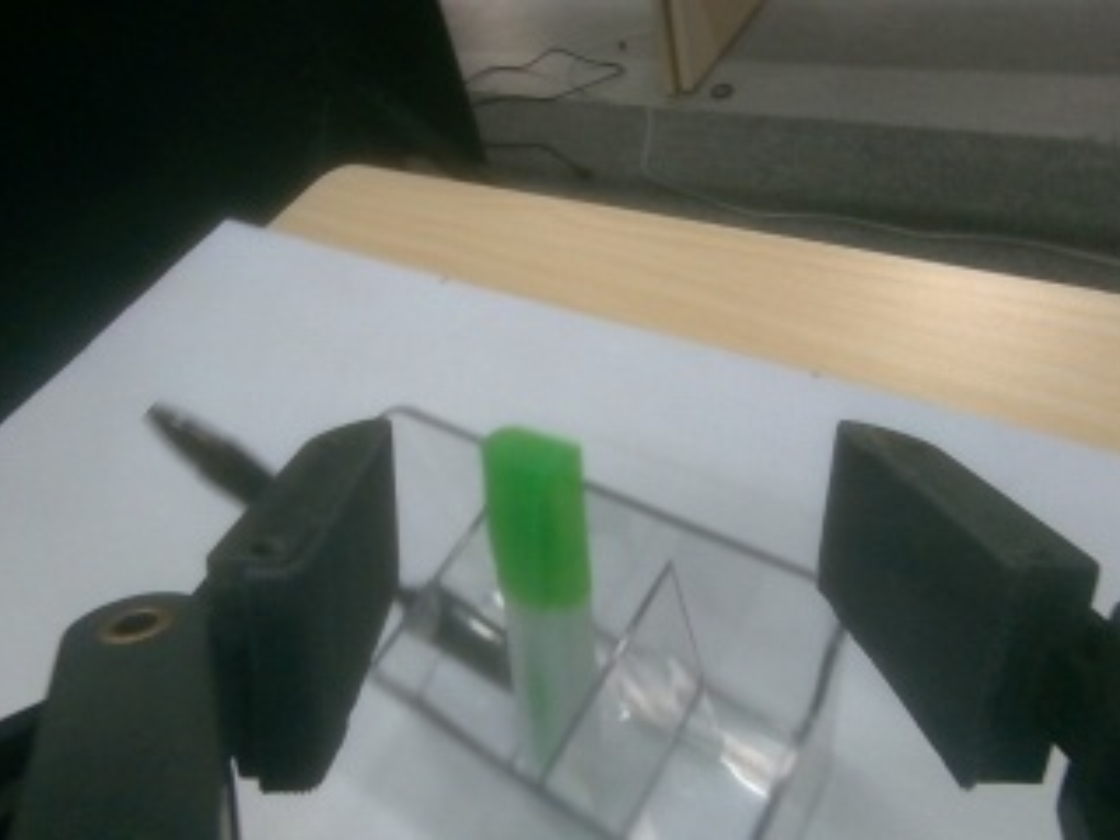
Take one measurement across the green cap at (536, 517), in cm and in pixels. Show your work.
Physical size ≈ 2.2 cm
Endpoints: (487, 521), (581, 514)
Apparent size = √((581 − 487)² + (521 − 514)²) = 94 px
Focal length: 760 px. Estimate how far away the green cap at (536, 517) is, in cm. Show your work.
Distance = focal length × physical size ÷ apparent size = 760 × 2.2 ÷ 94 = 17.8 cm
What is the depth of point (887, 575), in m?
0.086
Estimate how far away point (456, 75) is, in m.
1.492
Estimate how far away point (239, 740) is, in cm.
7.0
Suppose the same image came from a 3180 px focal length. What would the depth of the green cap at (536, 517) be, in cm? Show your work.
Distance = focal length × physical size ÷ apparent size = 3180 × 2.2 ÷ 94 = 74.4 cm
